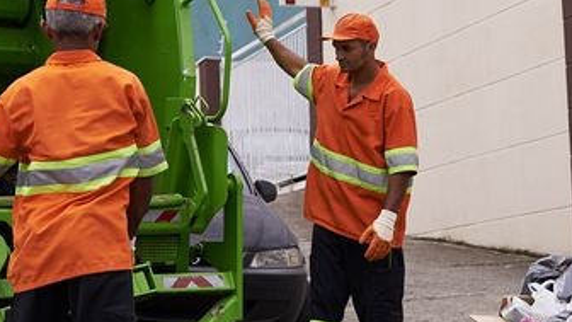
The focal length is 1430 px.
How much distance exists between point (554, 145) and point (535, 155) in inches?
10.2

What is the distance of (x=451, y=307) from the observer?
831 cm

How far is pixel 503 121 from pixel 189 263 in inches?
210

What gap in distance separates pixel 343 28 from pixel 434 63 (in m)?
6.13

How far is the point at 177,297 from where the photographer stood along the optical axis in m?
5.44

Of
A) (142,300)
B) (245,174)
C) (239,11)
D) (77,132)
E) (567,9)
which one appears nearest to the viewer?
(77,132)

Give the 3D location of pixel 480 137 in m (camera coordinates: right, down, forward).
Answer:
(1.48, -0.18, 10.95)

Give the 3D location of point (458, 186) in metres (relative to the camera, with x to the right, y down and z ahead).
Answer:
(1.36, 0.20, 11.33)

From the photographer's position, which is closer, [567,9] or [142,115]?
[142,115]

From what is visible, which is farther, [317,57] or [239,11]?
[239,11]

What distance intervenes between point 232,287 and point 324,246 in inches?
16.7

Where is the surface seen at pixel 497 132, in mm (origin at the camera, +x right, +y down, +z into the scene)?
(1570, -215, 10700)

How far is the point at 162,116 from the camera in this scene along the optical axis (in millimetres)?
5720

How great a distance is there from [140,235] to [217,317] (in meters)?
0.44

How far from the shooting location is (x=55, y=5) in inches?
161

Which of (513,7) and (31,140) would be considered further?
(513,7)

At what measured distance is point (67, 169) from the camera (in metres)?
4.01

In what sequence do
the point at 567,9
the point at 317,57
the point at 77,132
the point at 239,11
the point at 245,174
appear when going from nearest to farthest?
the point at 77,132
the point at 245,174
the point at 567,9
the point at 317,57
the point at 239,11

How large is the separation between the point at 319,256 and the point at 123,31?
130cm

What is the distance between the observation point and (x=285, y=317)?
7129 mm

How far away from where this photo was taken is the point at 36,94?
403 cm

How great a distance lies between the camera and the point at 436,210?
38.6ft

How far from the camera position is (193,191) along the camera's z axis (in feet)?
18.1
